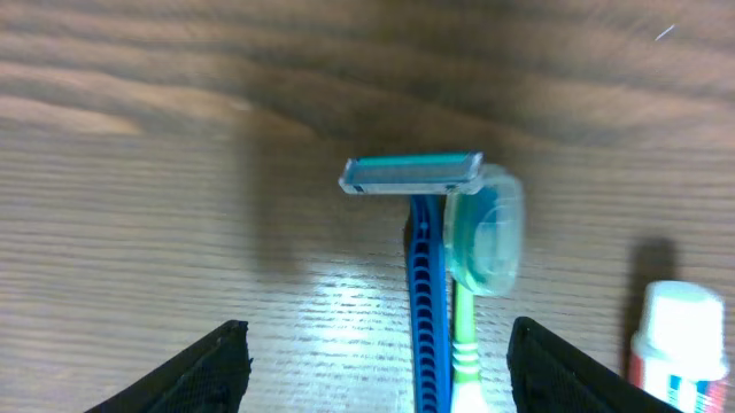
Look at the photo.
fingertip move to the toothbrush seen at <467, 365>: 36 mm right; 36 mm down; 23 mm forward
